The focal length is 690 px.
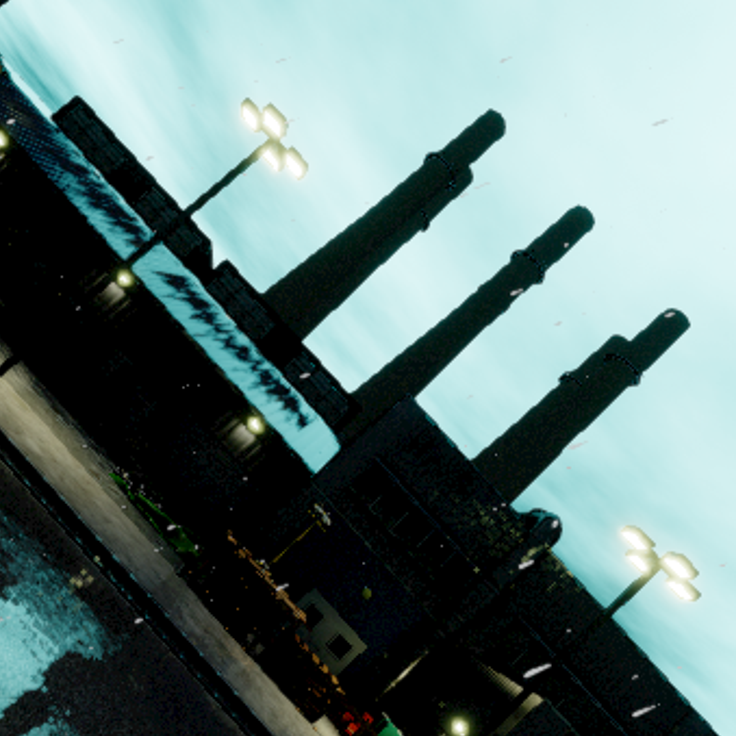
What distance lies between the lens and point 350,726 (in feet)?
69.8

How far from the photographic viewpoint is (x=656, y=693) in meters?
26.3

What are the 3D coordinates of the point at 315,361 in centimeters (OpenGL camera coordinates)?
(-297, 13, -3741)

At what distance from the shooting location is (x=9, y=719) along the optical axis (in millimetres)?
5455

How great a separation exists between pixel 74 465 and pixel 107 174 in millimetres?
25433

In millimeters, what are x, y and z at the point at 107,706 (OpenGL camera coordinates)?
(-3111, -4046, -7499)

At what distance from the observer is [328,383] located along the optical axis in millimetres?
37448

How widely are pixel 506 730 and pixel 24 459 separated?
1364cm

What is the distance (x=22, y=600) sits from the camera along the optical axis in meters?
7.82

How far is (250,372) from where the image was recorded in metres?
30.4

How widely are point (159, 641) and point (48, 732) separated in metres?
6.17

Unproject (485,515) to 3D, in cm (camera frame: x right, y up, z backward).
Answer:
(434, -579, -2668)

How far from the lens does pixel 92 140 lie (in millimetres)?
38102

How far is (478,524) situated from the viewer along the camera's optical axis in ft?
87.2

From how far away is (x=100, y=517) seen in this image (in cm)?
1450

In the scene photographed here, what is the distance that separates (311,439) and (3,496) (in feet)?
65.9
